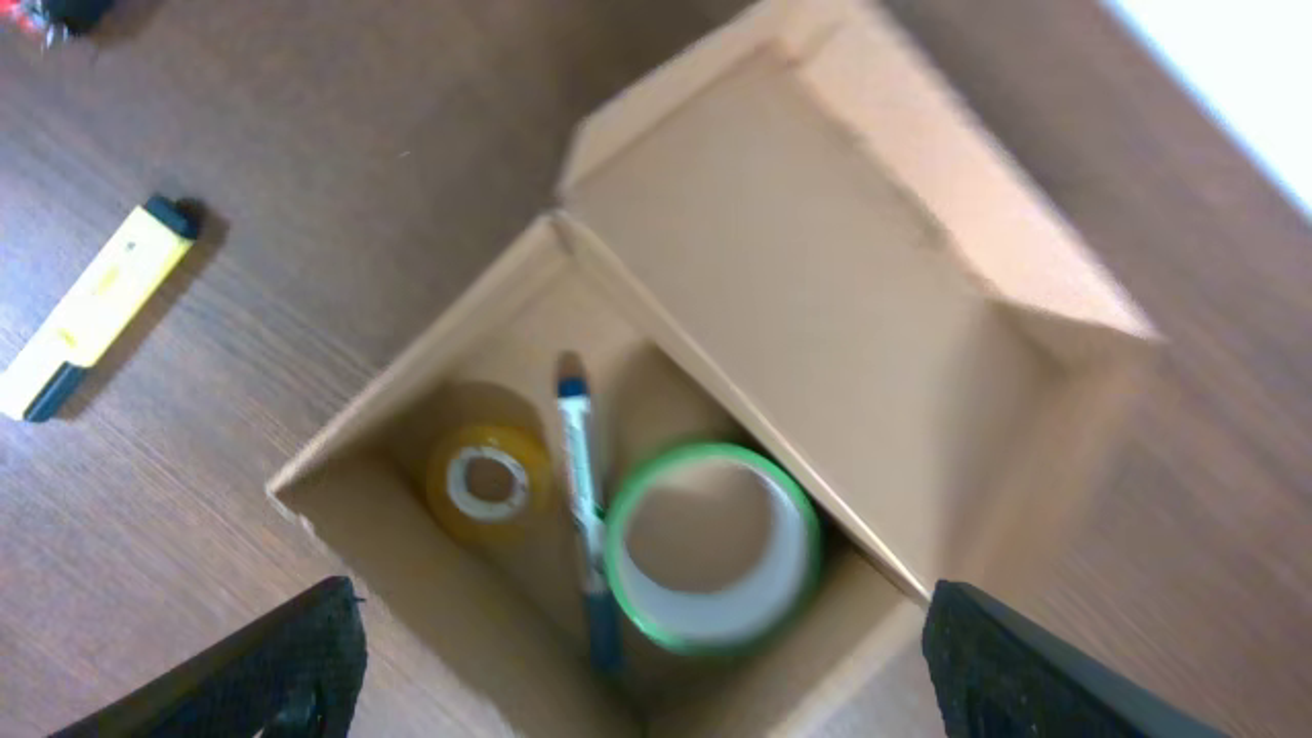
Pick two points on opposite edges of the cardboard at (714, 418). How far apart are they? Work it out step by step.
Real size ≈ 19.8 cm
Edges: (543, 215), (905, 645)
Size in pixels = √((905 - 543)² + (645 - 215)²) = 562 px
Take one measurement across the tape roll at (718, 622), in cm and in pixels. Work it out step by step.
Real size ≈ 9.3 cm
Edges: (712, 443), (712, 652)
Size in pixels = 652 - 443 = 209 px
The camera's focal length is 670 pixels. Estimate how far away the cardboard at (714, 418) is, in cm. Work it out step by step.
Distance from the camera = focal length · real size / size in pixels = 670 · 19.8 / 562 = 23.6 cm
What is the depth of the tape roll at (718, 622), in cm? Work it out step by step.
Distance from the camera = focal length · real size / size in pixels = 670 · 9.3 / 209 = 29.8 cm
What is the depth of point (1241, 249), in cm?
34.5
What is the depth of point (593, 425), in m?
0.325
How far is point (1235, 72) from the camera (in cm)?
32.2
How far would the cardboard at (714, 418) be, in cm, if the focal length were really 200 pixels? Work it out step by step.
Distance from the camera = focal length · real size / size in pixels = 200 · 19.8 / 562 = 7.0 cm
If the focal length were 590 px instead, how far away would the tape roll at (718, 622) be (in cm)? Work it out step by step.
Distance from the camera = focal length · real size / size in pixels = 590 · 9.3 / 209 = 26.3 cm
